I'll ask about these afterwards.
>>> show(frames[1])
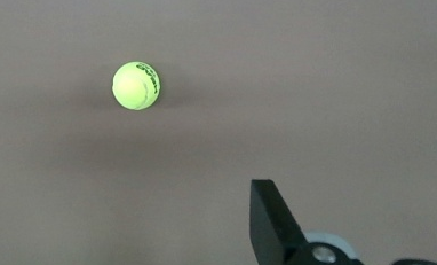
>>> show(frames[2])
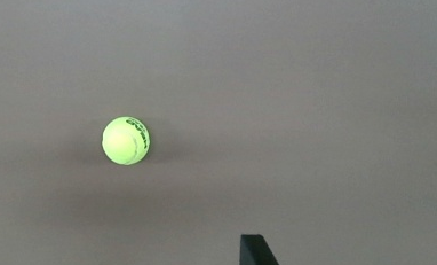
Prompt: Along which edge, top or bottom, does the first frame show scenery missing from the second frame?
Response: bottom

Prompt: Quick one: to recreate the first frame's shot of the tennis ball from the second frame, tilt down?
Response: yes

